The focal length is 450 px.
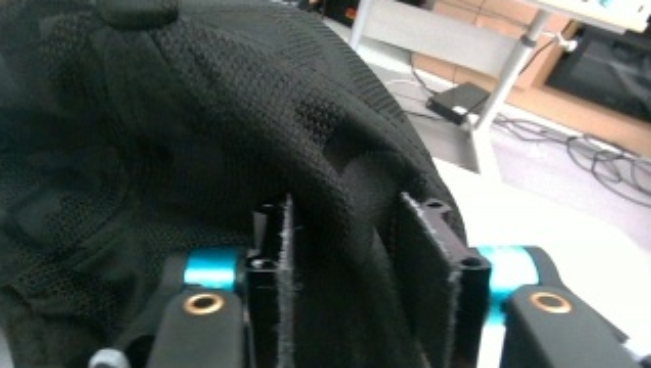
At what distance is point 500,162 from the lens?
1894 millimetres

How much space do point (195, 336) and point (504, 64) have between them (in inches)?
74.13

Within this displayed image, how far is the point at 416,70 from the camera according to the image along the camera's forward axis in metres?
2.49

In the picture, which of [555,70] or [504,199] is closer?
[504,199]

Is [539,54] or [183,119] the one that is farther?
[539,54]

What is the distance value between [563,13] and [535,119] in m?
1.25

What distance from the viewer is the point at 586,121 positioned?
2.40 meters

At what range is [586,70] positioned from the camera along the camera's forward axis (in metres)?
2.37

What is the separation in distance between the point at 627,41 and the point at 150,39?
8.900 ft

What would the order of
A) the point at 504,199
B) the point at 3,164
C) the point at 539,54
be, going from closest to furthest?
the point at 3,164 < the point at 504,199 < the point at 539,54

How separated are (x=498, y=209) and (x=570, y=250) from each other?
2.10 inches

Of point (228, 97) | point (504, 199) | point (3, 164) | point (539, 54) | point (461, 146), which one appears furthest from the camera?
point (539, 54)

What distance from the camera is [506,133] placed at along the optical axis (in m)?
2.14

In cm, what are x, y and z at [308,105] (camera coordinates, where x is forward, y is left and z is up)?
(10.4, 0.4, 1.8)

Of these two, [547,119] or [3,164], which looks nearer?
[3,164]

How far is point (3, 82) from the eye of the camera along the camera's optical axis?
3.98 inches

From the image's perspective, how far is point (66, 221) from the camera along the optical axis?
0.12 meters

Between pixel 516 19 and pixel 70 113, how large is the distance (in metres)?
2.34

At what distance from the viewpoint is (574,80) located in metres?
2.40

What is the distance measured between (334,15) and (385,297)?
9.638 ft

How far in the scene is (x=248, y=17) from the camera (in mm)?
113

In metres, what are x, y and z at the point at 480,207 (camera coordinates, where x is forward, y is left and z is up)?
(0.319, -0.108, -0.017)

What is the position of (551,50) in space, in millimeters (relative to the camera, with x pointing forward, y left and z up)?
(2310, -1121, 664)
